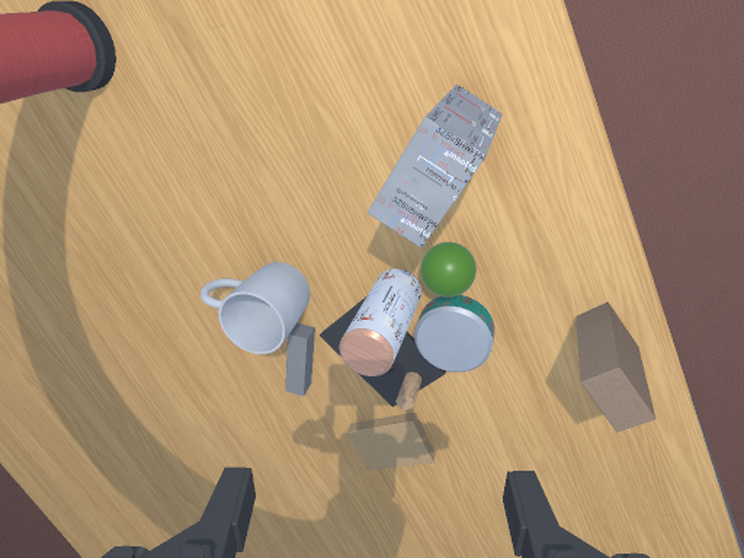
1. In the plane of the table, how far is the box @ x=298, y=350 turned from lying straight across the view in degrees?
83°.
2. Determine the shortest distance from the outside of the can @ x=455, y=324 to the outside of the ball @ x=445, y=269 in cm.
1.4 centimeters.
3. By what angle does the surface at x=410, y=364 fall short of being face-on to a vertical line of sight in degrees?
0°.
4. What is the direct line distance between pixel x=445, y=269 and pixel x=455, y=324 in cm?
7.7 centimeters.
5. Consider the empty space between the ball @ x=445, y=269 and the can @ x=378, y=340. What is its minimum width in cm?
1.8 centimeters.
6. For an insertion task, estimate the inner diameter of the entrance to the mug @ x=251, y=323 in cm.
7.3 centimeters.
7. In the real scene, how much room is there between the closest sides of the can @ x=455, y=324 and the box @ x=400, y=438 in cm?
10.2 centimeters.
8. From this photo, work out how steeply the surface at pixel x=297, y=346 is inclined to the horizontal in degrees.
1°.
